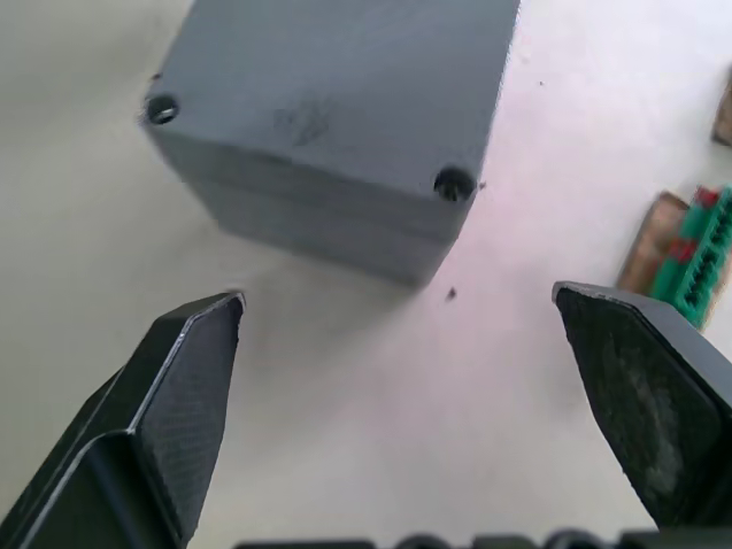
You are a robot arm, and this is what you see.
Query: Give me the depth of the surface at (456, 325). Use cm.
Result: That's 13.6 centimeters.
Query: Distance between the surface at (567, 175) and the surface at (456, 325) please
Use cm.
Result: About 6.6 centimeters.
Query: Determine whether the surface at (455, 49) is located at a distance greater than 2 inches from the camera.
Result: yes
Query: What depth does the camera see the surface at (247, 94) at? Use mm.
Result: Estimated at 91 millimeters.
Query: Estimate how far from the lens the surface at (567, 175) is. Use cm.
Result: 15.2 centimeters, roughly.
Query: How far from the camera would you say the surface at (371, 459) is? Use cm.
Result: It's roughly 12.4 centimeters from the lens.
